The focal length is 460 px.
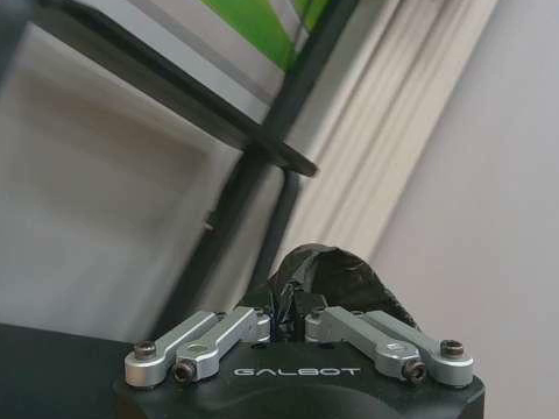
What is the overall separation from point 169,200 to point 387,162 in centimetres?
54.1

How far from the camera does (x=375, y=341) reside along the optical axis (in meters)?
0.168

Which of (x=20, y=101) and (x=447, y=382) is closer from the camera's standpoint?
(x=447, y=382)

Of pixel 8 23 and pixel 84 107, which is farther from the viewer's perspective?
pixel 84 107

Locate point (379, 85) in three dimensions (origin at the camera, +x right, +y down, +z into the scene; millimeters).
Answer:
(225, -282, 1042)

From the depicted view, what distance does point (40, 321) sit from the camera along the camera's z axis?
2.854 feet

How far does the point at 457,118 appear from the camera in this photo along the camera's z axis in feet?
4.049

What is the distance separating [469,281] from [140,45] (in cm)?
90.1

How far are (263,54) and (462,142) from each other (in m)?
0.575

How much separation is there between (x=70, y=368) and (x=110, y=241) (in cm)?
24.8

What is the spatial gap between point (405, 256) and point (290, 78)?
0.562 metres

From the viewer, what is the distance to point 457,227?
114.3 centimetres

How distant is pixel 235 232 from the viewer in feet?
3.137

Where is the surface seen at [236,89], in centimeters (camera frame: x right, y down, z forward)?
(-9.2, -26.2, 98.4)

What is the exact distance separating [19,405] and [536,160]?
1129mm

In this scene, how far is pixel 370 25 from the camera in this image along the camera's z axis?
99.8 centimetres

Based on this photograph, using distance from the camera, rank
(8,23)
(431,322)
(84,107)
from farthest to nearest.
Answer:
(431,322) → (84,107) → (8,23)

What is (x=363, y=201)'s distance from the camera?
3.735ft

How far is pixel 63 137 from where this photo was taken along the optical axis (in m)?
0.789

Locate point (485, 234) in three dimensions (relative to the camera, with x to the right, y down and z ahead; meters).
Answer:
(0.482, 0.058, 1.098)

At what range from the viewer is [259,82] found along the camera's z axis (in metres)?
1.014

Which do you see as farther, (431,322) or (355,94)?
(431,322)

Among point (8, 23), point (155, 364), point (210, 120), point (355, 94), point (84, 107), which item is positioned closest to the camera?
point (155, 364)
